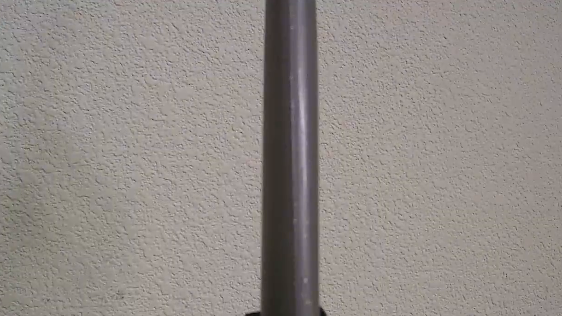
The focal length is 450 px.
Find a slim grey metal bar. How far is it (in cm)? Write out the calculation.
Location: (288, 72)
Edge pixels: (263, 74), (318, 74)
Apparent size = 318 - 263 = 55 px
Actual size: about 1.4 cm
Distance = focal length * actual size / apparent size = 450 * 1.4 / 55 = 11.5 cm
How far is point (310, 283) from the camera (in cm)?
10.6
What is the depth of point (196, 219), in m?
0.296
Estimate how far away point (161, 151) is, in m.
0.288
